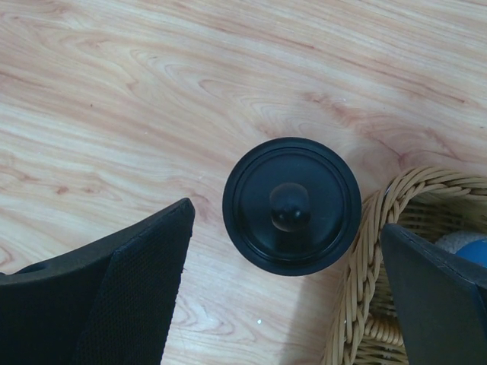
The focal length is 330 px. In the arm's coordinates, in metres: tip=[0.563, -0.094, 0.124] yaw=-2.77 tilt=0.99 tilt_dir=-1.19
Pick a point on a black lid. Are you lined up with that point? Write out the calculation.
Black lid: pixel (291, 193)
Where the gripper would land if it went straight down: (285, 226)
Error right in the picture: about 0.002 m
Error up in the picture: about 0.013 m
Picture right, in the arm's axes = (cos(yaw), sin(yaw)) = (cos(-2.77), sin(-2.77)) = (-0.932, -0.363)
Picture up, in the arm's axes = (-sin(yaw), cos(yaw)) = (0.363, -0.932)
Move = error right * picture right + error up * picture up = 0.002 * (-0.932, -0.363) + 0.013 * (0.363, -0.932) = (0.003, -0.013) m
Goal = tip + move = (0.563, -0.094) + (0.003, -0.013) = (0.566, -0.107) m
Distance to move = sqrt(0.003^2 + (-0.013)^2) = 0.013 m
Lined up (within 0.02 m)? 0.013 < 0.02, so yes
